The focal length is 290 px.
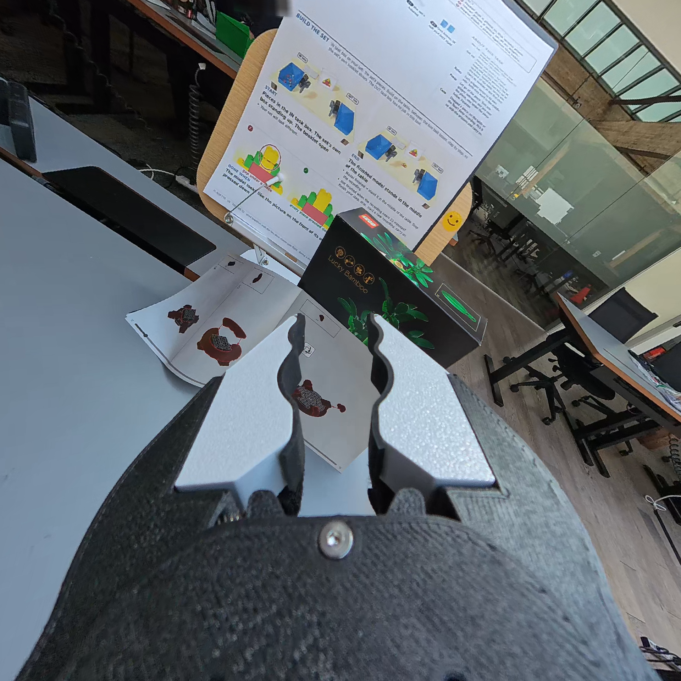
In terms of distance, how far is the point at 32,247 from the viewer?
1.236ft

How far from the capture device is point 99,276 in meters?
0.40

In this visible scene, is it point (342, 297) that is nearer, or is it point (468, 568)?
point (468, 568)

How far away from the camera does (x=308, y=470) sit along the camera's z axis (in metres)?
0.39

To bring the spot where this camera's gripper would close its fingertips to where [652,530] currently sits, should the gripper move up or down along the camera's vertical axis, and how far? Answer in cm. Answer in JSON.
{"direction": "down", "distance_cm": 152.9}

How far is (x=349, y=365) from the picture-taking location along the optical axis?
0.35 metres

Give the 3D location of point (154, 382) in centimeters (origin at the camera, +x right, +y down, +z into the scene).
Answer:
(-23.0, 5.2, 35.4)

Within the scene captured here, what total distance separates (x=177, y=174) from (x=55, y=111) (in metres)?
0.65

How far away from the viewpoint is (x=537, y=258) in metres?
3.82

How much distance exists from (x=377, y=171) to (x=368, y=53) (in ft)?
0.40

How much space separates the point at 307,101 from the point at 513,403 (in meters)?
2.65

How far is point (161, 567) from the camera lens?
0.05m

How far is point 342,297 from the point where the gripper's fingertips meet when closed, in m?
0.17

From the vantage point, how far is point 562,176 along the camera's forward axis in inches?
126.04

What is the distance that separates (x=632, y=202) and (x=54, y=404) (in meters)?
4.84

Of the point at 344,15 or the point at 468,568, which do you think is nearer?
the point at 468,568

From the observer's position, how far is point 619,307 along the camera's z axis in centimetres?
230.4

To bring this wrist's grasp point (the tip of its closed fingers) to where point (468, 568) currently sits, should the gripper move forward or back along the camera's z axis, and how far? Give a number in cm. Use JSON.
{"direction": "back", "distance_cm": 10.7}

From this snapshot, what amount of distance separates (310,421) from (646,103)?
4485mm

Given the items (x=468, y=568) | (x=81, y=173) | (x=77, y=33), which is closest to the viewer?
(x=468, y=568)

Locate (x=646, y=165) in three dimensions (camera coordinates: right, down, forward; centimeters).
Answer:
(319.2, -182.5, 298.5)

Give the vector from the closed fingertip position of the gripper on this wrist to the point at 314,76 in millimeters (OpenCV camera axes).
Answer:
(-30, -305, 190)

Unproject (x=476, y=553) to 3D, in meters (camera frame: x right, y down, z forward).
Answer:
(0.023, 0.036, 0.048)

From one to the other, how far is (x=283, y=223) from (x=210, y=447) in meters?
0.39

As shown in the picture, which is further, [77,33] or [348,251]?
[77,33]

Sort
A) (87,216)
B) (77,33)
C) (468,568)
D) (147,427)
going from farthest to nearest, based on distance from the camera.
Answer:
1. (77,33)
2. (87,216)
3. (147,427)
4. (468,568)

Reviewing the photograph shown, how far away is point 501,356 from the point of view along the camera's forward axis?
2.88 meters
